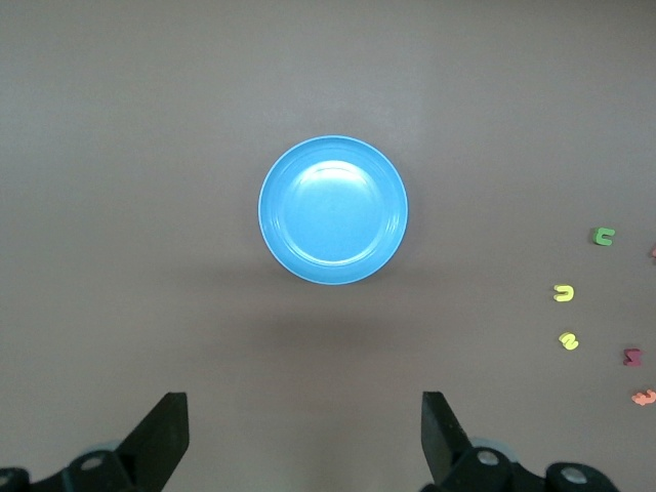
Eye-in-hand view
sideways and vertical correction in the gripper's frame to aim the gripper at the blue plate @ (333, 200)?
right 0.013 metres, up 0.097 metres

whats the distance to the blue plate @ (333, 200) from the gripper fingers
0.395 metres

